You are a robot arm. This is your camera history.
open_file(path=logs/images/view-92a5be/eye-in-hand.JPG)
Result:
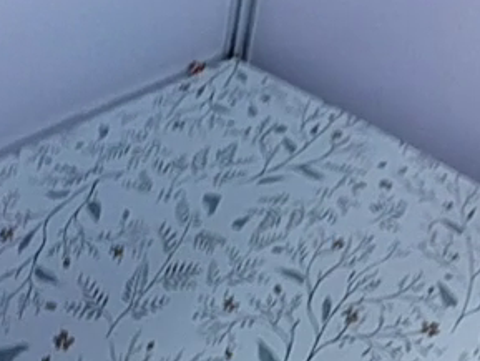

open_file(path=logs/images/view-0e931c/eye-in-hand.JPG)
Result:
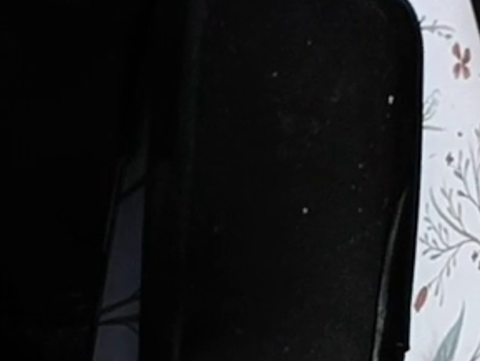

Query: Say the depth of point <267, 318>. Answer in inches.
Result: 4.7
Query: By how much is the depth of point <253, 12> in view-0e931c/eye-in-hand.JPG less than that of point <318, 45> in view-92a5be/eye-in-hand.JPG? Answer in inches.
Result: 27.2
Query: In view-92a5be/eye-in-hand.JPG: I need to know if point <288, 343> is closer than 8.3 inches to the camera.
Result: No.
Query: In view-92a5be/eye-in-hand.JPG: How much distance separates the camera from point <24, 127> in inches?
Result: 24.3
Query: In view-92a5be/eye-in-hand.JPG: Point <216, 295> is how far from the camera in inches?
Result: 18.9
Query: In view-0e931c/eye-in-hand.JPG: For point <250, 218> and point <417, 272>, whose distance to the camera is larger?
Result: point <417, 272>
